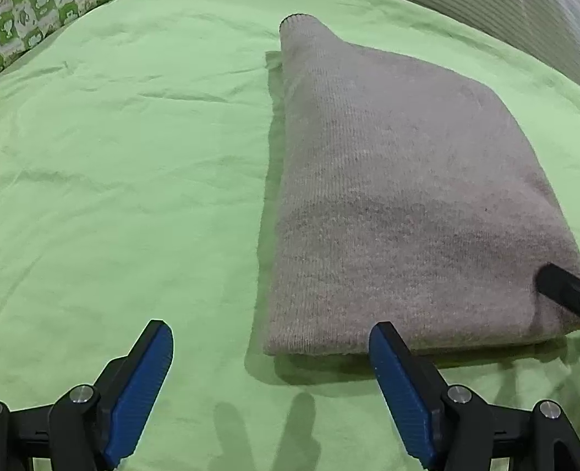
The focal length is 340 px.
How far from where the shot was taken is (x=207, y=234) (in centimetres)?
20.4

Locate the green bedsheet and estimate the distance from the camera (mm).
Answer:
(58, 198), 198 mm

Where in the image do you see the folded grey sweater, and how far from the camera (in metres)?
(399, 198), 0.165 metres

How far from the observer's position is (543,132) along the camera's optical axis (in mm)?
312

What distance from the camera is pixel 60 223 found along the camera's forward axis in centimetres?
18.8

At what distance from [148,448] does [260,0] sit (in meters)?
0.492

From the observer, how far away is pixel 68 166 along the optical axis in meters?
0.216

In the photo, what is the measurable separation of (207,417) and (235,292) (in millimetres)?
71

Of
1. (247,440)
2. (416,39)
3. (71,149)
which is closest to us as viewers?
(247,440)

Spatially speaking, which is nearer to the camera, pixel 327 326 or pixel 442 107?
pixel 327 326

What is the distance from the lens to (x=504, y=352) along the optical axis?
184 mm

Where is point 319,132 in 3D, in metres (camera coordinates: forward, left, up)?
(0.198, -0.018, 0.061)

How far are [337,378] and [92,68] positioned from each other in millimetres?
363

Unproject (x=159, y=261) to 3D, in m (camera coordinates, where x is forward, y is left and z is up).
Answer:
(0.189, 0.076, -0.015)

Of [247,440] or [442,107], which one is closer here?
[247,440]

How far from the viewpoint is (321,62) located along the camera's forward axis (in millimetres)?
242

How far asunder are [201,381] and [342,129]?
0.524 ft

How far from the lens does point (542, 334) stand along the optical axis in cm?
16.1

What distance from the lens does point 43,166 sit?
21.2cm
